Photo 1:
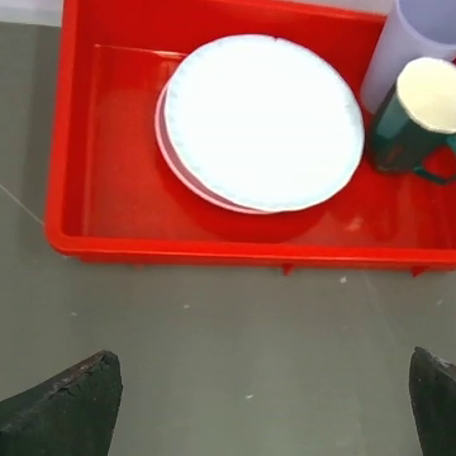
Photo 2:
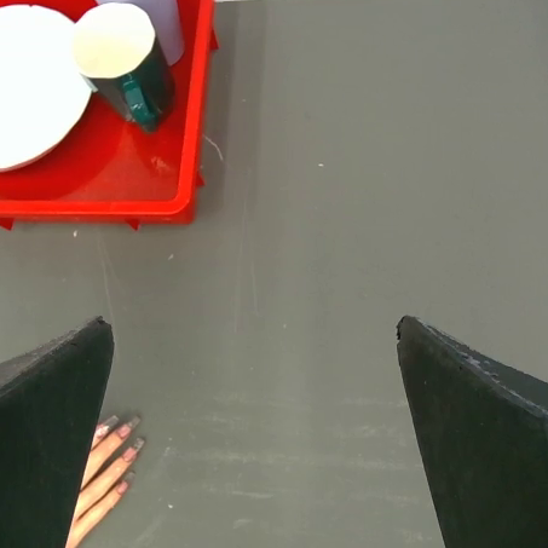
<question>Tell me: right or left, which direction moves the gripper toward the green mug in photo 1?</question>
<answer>right</answer>
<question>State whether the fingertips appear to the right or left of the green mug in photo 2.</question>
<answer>right</answer>
